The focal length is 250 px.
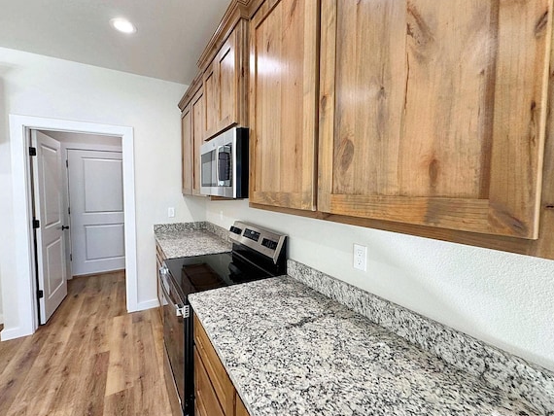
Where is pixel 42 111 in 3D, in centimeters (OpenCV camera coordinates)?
(-221, -91, 230)

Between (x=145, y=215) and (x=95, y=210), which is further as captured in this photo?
(x=95, y=210)

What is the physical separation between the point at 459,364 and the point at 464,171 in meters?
0.63

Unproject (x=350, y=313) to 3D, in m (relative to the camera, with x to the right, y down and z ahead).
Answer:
(0.31, 0.45, 1.10)

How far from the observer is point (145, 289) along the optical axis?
114 inches

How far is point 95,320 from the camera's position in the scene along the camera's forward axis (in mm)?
2710

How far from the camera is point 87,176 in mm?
3952

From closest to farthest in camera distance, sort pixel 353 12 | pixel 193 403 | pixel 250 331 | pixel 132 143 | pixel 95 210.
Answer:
pixel 353 12 < pixel 250 331 < pixel 193 403 < pixel 132 143 < pixel 95 210

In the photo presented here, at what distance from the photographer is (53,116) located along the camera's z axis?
2346 mm

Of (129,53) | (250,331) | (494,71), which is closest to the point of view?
(494,71)

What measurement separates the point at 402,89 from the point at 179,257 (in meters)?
1.84

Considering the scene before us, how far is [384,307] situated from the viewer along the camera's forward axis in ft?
3.25

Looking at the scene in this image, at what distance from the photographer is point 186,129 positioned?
267 cm

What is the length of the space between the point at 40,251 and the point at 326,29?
3229 millimetres

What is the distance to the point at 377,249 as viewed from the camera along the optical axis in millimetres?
1036

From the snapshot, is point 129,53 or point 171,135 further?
point 171,135

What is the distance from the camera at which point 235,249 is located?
2017 mm

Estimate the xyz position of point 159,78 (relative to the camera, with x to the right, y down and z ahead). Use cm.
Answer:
(-131, -145, 274)

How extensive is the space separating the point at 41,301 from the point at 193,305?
2464mm

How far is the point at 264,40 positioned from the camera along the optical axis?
3.67ft

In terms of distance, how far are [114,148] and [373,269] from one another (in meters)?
4.52

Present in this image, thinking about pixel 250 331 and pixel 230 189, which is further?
pixel 230 189

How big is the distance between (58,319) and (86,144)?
2.58 meters
